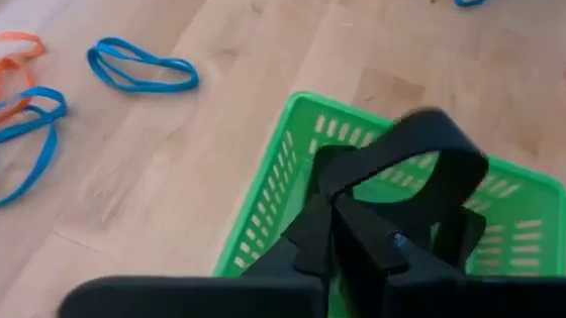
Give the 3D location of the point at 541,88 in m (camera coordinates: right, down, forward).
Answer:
(0.207, -0.057, 0.249)

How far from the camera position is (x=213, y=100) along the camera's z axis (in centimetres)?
23.3

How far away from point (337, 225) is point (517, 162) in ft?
0.671

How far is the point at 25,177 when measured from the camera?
8.19 inches

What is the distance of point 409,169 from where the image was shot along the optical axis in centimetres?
18.9

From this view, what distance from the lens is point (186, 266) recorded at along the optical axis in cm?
19.3

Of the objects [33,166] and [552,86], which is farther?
[552,86]

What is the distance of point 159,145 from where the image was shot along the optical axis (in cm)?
22.0

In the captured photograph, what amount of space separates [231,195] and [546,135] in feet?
0.769

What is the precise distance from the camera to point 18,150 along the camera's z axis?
214 mm

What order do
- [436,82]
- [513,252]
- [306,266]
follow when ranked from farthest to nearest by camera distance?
1. [436,82]
2. [513,252]
3. [306,266]

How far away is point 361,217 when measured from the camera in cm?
8.5

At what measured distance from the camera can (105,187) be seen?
0.682 feet

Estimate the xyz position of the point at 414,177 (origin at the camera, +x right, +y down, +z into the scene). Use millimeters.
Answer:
(79, 11, 193)

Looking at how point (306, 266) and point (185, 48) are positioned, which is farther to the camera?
point (185, 48)

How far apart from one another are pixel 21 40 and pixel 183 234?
0.626 feet

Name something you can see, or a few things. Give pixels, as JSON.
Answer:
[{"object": "black rubber band", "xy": [407, 159]}]

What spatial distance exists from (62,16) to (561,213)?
35.0cm
